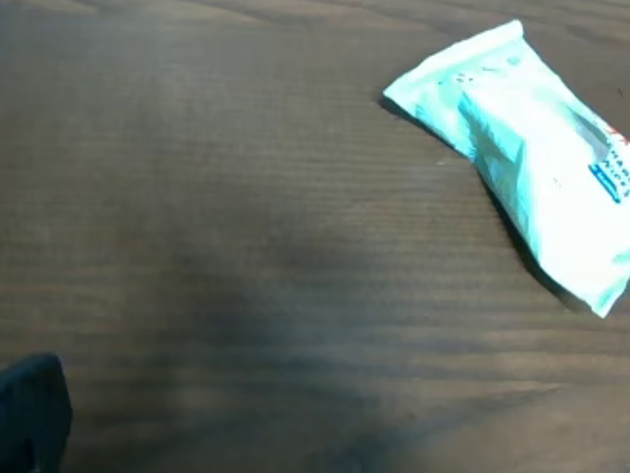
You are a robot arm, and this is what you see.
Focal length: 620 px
How far ahead, along the approach direction, is the packet near column 588, row 200 from the gripper fingers, in cm? Answer: Around 13.4 cm
Side of the packet near column 588, row 200 with respect to the end effector: left or right? Answer: Right
